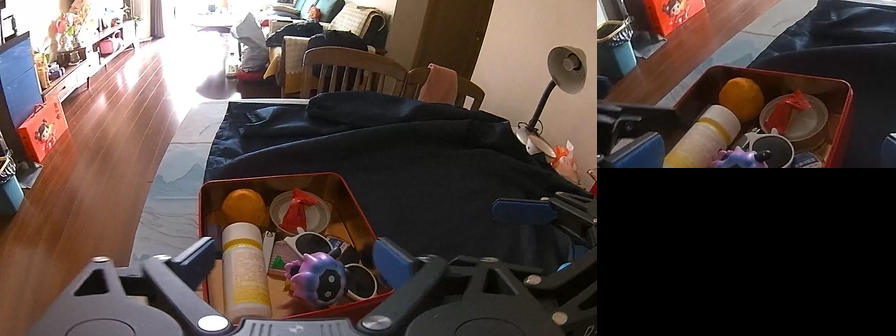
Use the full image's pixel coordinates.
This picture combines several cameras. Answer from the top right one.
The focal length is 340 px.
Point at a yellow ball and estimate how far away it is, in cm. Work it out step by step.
Location: (741, 95)
Endpoints: (725, 83), (759, 112)
Apparent size = sqrt((759 - 725)**2 + (112 - 83)**2) = 45 px
Real size ~ 5.1 cm
Distance from the camera = focal length * real size / apparent size = 340 * 5.1 / 45 = 38.5 cm
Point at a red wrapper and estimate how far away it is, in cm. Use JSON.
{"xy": [781, 116], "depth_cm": 35.8}
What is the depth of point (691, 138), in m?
0.335
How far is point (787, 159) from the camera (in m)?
0.316
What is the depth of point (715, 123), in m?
0.353
